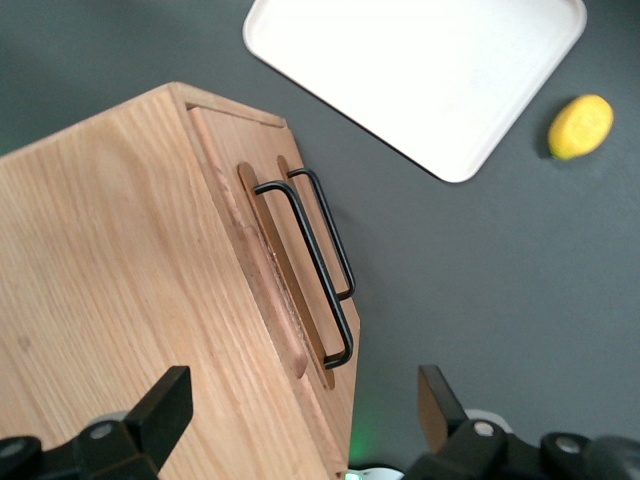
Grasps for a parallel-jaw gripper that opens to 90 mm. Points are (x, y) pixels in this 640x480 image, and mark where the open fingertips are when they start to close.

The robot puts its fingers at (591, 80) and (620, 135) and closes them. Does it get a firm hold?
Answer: No

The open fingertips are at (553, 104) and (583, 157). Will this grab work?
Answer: Yes

